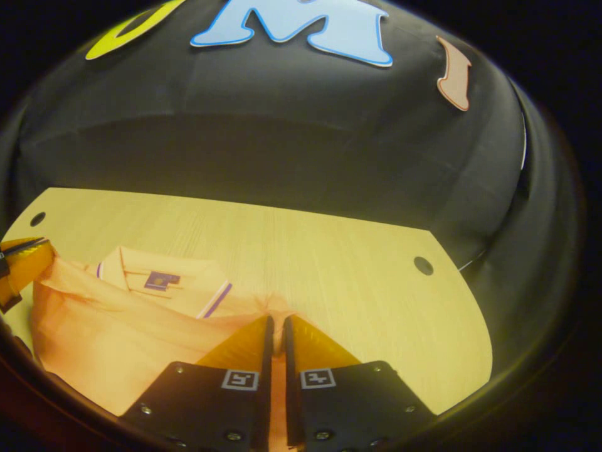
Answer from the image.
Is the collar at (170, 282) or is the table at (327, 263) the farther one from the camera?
the table

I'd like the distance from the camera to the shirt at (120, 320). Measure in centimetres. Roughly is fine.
12 centimetres

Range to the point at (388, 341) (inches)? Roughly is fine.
8 inches

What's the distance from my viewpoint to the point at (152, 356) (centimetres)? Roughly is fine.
11 centimetres

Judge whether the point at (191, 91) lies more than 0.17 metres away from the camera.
yes

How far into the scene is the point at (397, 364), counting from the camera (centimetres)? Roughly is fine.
17 centimetres

